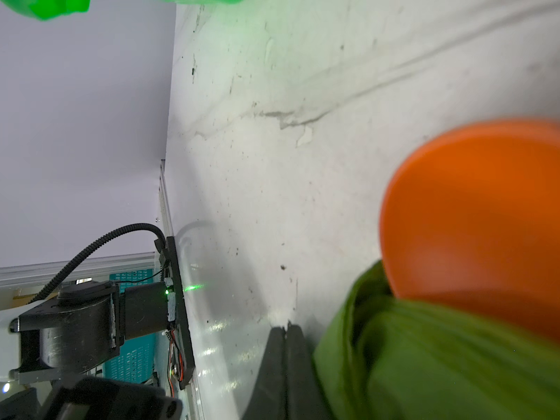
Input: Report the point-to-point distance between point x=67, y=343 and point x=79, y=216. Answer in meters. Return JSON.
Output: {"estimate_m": 0.405}
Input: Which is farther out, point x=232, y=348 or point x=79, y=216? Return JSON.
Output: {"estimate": "point x=79, y=216"}
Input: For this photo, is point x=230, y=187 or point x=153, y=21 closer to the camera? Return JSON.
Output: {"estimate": "point x=230, y=187"}
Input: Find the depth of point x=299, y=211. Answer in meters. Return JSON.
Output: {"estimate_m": 0.096}
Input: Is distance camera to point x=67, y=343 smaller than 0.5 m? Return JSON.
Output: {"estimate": true}
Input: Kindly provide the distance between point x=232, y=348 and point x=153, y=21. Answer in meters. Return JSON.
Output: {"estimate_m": 0.473}
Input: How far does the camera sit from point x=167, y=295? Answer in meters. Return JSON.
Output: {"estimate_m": 0.320}
